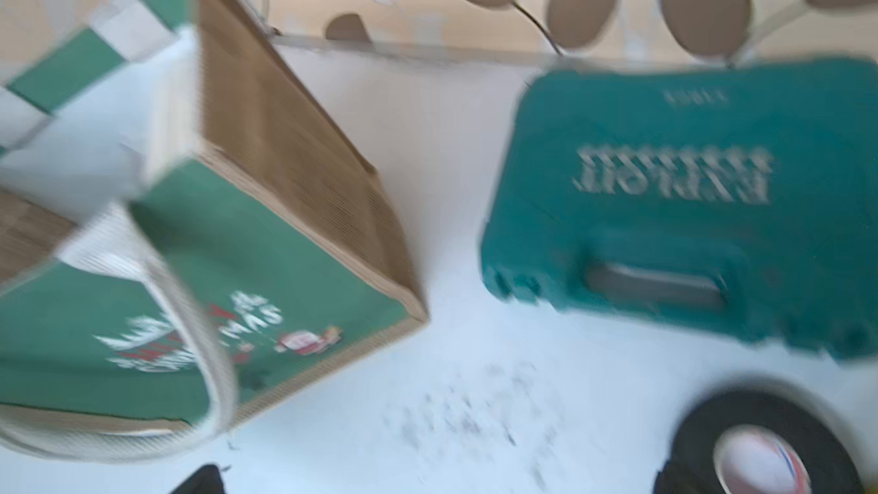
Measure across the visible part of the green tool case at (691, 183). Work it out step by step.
Real span ≈ 17.7 cm
Edge pixels: (686, 72), (698, 328)
Span in the image = √((698 − 686)² + (328 − 72)²) = 256 px
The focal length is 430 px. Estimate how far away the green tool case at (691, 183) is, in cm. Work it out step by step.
Distance = focal length × real span ÷ span in the image = 430 × 17.7 ÷ 256 = 29.7 cm
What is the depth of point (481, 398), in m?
0.334
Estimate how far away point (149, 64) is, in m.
0.309
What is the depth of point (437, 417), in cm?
34.0
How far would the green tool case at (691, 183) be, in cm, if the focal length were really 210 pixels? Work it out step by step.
Distance = focal length × real span ÷ span in the image = 210 × 17.7 ÷ 256 = 14.5 cm
